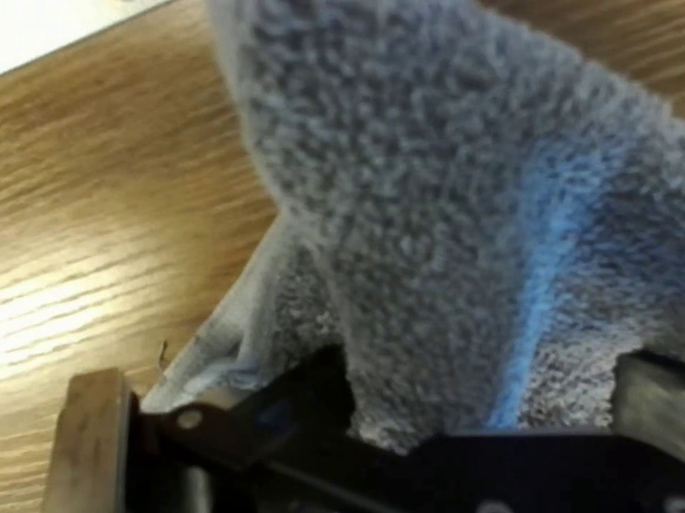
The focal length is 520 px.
The spot at (x=519, y=358) and the spot at (x=209, y=427): which is further from the camera?

Between the spot at (x=519, y=358) and the spot at (x=209, y=427), the greater distance from the camera belongs to the spot at (x=519, y=358).

how far apart the spot at (x=519, y=358) and the spot at (x=546, y=370)
Report lengths in cm. Roughly is fine.

As the crow flies, the spot at (x=519, y=358) to the spot at (x=546, y=370) is 1 cm.

Find the distance between the spot at (x=125, y=120) and the camera. Report lengths in cm. Roughly is fine.

From the lens, the spot at (x=125, y=120) is about 13 cm away.

I'd like to know which is nearer the camera: the spot at (x=28, y=470) or the spot at (x=120, y=238).

Between the spot at (x=28, y=470) and the spot at (x=120, y=238), the one that comes first in depth is the spot at (x=120, y=238).

